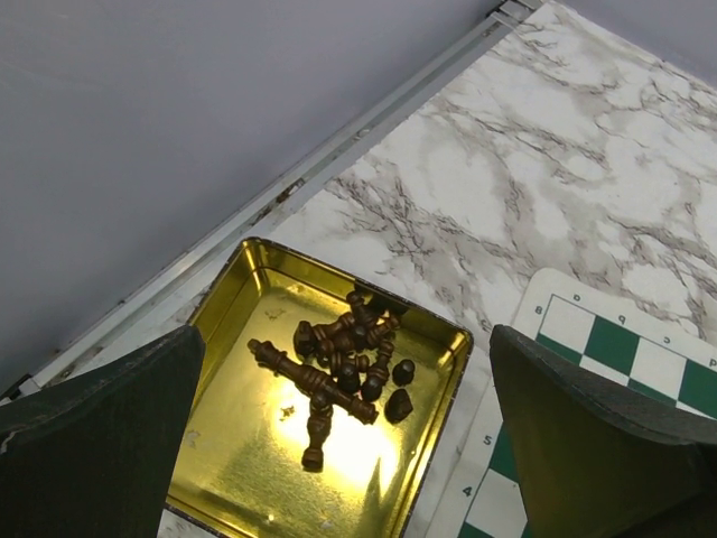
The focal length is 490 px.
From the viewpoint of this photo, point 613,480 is 0.075 metres away.
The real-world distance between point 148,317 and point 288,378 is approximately 0.125 metres.
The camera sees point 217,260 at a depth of 0.403 metres.
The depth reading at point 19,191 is 0.272 metres.
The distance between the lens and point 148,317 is 0.377 metres.
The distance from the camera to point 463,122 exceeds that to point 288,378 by 0.121 metres.
